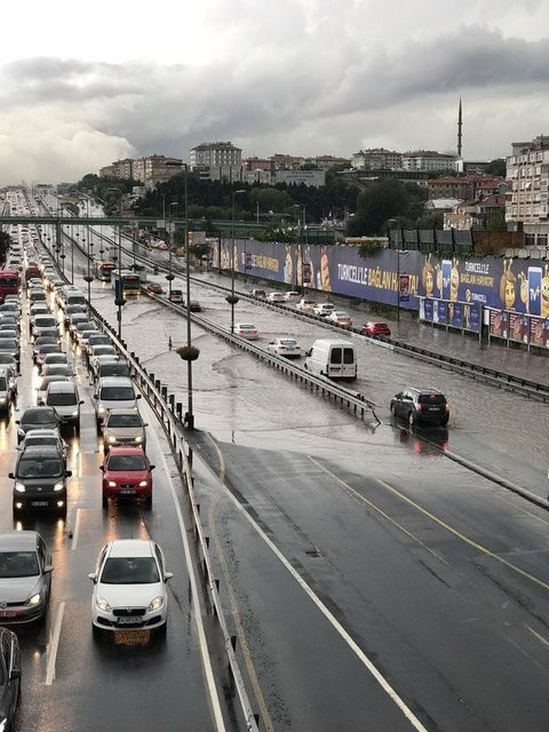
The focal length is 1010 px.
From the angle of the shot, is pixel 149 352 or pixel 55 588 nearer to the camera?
pixel 55 588

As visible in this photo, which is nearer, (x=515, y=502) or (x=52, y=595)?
(x=52, y=595)

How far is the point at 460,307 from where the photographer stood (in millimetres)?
71562

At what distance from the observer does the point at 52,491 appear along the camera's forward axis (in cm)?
2556

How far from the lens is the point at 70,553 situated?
22.5 meters

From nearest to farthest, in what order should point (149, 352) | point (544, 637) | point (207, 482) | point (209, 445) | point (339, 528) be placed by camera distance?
1. point (544, 637)
2. point (339, 528)
3. point (207, 482)
4. point (209, 445)
5. point (149, 352)

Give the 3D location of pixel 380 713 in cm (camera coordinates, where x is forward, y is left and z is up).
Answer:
(1446, -152, -499)

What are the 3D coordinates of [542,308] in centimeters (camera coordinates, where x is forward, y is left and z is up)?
(5981, -1596, 344)

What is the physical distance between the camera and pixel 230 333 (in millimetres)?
70625

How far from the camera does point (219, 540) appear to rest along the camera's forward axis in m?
23.4

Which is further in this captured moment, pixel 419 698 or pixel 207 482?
pixel 207 482

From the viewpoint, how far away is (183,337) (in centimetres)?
7300

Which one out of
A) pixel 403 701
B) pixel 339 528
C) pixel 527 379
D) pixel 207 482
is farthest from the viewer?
pixel 527 379

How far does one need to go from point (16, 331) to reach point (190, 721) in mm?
53615

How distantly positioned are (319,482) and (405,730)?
15749 millimetres

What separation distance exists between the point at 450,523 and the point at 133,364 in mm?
31227

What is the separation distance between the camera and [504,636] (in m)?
17.5

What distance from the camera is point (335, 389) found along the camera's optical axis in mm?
45406

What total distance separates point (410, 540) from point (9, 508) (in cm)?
1061

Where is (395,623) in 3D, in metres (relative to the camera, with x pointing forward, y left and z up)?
(18.08, -2.17, -4.64)

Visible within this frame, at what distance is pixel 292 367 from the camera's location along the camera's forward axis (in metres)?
53.3

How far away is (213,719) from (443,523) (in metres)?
12.0

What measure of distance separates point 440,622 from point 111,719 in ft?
21.7
